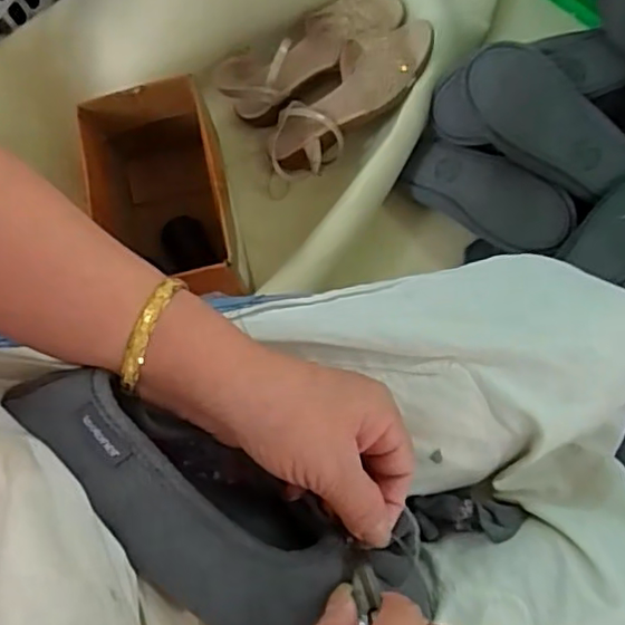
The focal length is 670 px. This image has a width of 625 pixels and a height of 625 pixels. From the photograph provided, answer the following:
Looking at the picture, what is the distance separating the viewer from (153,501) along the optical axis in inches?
12.51

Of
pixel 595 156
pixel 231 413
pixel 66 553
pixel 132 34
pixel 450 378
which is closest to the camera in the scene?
pixel 66 553

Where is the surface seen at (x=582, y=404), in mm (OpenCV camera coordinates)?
(157, 54, 378)

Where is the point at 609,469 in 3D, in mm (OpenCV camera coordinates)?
(201, 106, 437)

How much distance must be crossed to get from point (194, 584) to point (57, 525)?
7.8cm

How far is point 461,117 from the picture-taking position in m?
0.770

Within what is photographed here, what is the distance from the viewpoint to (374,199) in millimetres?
823

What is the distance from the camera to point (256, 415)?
0.302 m

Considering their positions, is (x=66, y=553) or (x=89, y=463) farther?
(x=89, y=463)

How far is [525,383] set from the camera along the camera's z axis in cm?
37.7

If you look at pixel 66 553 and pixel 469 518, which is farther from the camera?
pixel 469 518

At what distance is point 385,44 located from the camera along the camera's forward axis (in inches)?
31.09

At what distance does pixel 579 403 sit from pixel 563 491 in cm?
9.3

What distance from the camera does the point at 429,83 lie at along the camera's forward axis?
0.797 meters

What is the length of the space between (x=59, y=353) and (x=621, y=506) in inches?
13.42

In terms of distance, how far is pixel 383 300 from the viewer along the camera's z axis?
0.409m

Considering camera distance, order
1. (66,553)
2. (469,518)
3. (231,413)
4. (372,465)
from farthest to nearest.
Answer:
(469,518) → (372,465) → (231,413) → (66,553)

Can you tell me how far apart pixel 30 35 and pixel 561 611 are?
0.825 m

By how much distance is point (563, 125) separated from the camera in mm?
732

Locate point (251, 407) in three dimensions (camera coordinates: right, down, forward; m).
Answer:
(-0.027, 0.043, 0.302)

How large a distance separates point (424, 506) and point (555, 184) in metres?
0.470

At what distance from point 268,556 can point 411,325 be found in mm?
151
